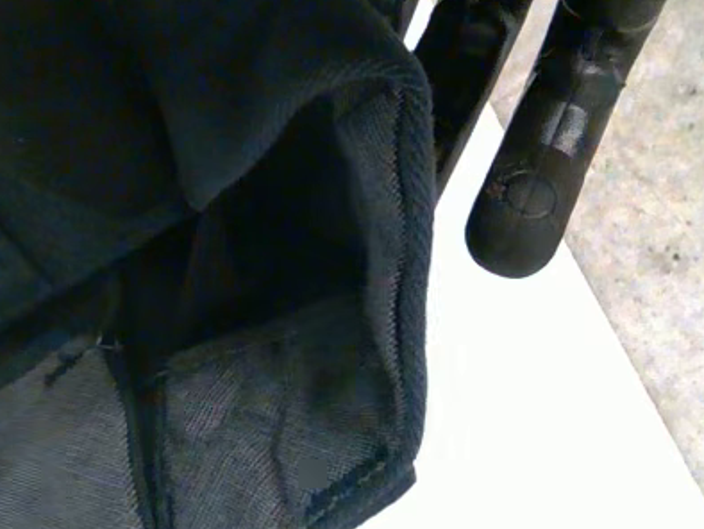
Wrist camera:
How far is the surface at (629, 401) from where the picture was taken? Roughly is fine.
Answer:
617 mm.
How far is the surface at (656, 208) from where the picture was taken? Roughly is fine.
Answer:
618 mm.
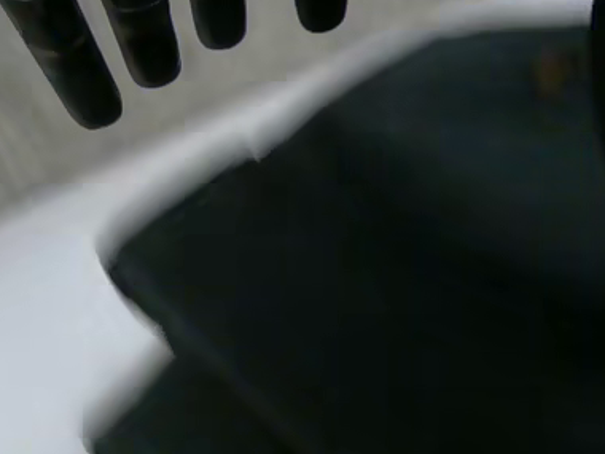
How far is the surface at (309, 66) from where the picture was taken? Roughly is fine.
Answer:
769 mm.
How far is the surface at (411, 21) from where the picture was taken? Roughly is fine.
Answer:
843 mm.
